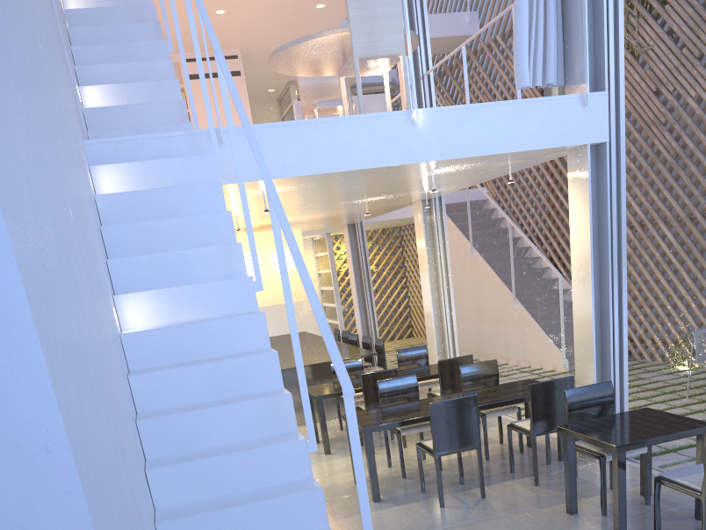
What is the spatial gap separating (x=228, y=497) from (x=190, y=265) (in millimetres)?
774

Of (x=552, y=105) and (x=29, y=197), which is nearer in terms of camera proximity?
(x=29, y=197)

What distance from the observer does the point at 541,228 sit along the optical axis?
6.42 meters

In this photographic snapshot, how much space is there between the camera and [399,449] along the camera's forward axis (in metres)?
3.13

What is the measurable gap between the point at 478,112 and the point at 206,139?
0.94m

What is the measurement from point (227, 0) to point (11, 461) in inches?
199

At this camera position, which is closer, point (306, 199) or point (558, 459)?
point (558, 459)

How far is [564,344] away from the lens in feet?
16.9

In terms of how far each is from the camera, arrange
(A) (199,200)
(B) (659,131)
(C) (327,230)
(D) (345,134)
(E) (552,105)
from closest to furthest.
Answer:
(A) (199,200)
(D) (345,134)
(E) (552,105)
(B) (659,131)
(C) (327,230)

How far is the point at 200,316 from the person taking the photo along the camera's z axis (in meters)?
2.03

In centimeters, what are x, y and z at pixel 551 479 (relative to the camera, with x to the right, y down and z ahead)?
(81, 83, 283)

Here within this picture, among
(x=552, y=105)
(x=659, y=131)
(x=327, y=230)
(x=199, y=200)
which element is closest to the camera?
(x=199, y=200)

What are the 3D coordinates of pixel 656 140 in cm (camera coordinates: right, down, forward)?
(193, -74, 510)

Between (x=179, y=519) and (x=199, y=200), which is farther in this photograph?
(x=199, y=200)

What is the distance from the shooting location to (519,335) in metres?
5.71

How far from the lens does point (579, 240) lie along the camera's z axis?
120 inches

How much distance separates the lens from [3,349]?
2.26 feet

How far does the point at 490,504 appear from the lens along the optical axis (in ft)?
8.60

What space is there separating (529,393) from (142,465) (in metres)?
1.67

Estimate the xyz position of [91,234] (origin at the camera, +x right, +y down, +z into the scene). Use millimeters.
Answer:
(-595, -57, 1803)

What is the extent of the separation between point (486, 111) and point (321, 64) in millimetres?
911

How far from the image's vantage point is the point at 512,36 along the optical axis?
6654 mm

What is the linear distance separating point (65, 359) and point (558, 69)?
8.60ft
